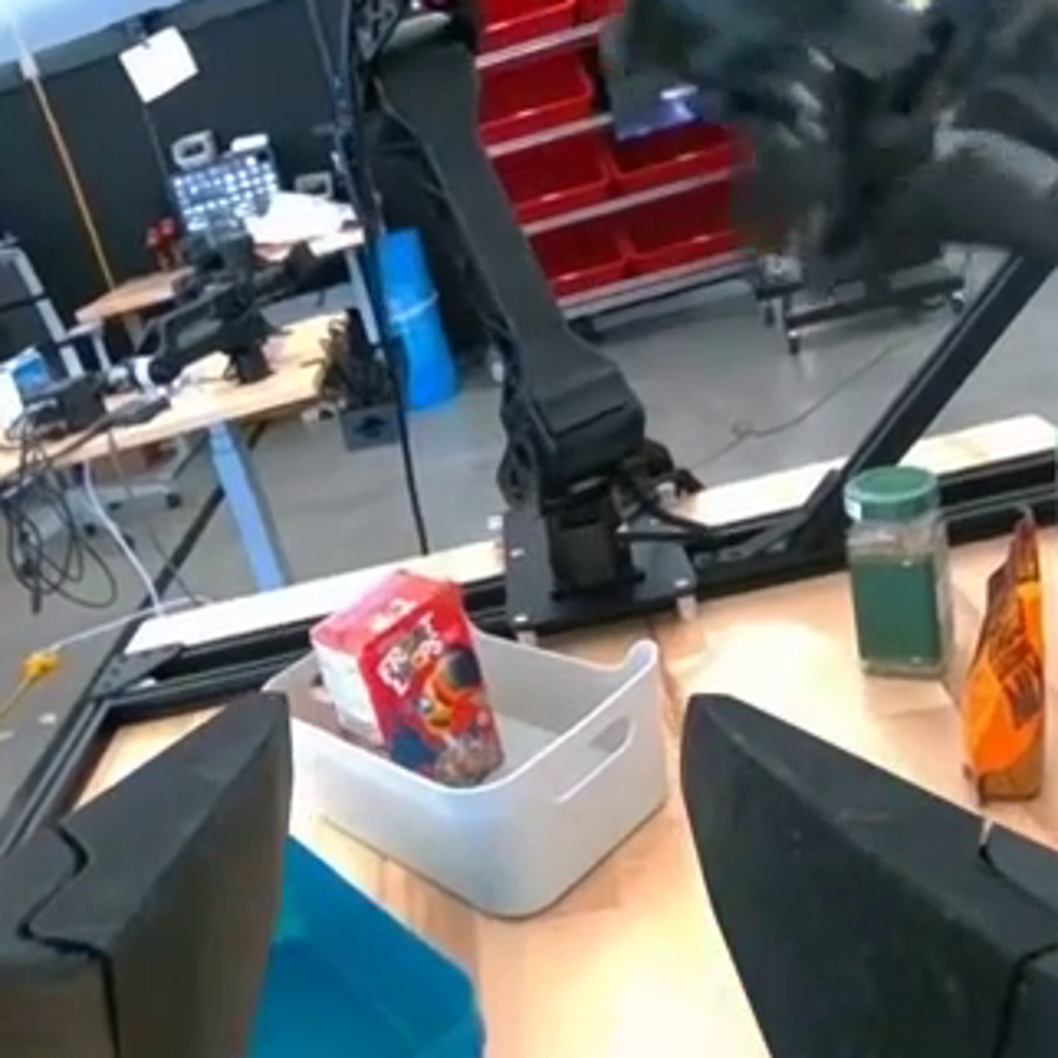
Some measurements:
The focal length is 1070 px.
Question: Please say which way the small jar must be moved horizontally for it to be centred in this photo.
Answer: Left.

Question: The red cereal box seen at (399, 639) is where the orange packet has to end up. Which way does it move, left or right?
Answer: Left.

